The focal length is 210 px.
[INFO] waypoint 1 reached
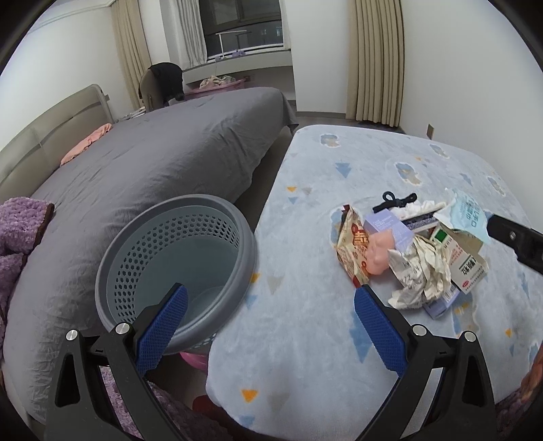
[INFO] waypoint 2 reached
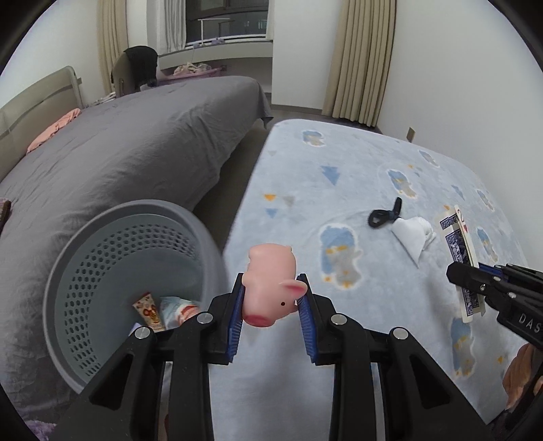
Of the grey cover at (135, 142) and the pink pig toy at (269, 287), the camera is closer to the pink pig toy.
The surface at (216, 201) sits 95.4 cm from the camera.
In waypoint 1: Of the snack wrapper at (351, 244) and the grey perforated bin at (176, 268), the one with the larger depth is the grey perforated bin.
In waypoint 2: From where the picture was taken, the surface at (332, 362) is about 6.5 cm away.
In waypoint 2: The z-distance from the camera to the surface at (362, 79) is 134.3 cm.
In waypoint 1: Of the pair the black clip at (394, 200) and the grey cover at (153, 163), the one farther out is the grey cover.
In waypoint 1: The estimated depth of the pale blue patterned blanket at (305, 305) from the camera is 20.7 cm.
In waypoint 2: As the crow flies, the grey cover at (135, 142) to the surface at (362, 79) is 181.9 cm.
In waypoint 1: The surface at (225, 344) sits 18.4 cm from the camera.
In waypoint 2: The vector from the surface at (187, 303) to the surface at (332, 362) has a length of 37.0 cm.
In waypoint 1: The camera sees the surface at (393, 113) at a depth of 147.7 cm.
